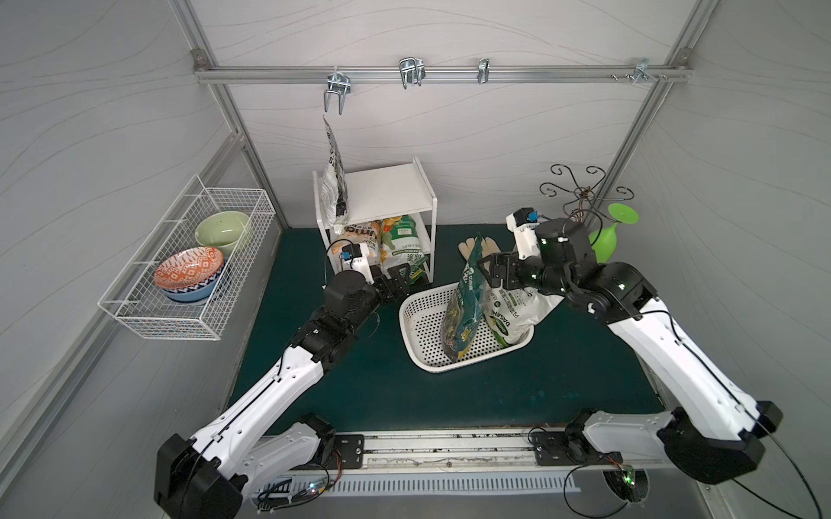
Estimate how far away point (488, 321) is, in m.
0.925
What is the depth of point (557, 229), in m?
0.472
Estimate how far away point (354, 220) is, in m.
0.771
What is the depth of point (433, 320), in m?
0.974
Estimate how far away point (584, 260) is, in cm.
47.2
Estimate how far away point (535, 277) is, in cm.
54.0
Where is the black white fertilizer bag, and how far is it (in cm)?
(335, 204), 69.0 cm
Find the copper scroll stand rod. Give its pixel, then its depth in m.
(564, 183), 0.905 m
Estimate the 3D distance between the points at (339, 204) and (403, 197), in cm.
19.4
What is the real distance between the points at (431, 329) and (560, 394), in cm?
38.7
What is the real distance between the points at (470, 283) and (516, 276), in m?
0.155
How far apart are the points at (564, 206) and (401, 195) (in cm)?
42.4
